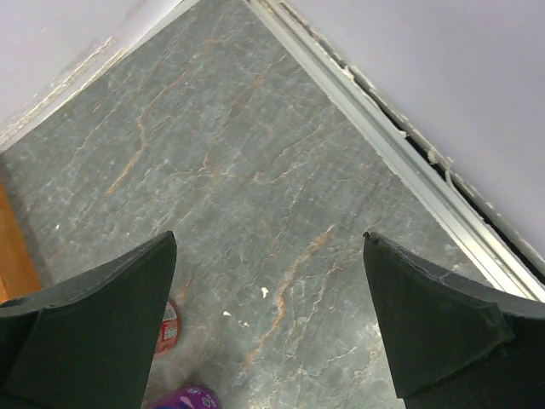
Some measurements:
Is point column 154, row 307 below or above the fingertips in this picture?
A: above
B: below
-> B
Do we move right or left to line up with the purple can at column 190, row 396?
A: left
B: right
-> A
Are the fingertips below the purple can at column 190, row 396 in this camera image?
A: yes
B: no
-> B
